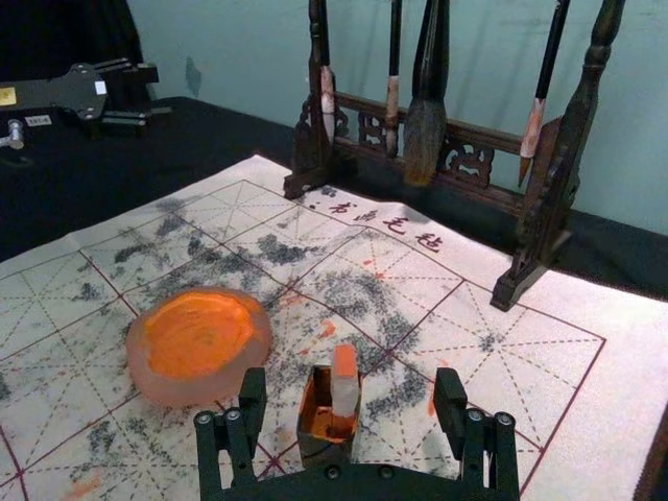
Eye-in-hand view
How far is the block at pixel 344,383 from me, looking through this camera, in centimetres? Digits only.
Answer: 16.8
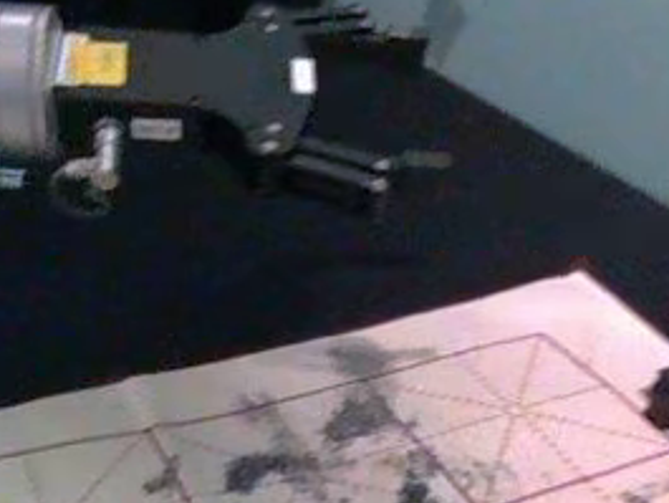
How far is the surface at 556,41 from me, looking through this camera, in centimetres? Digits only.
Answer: 70.7
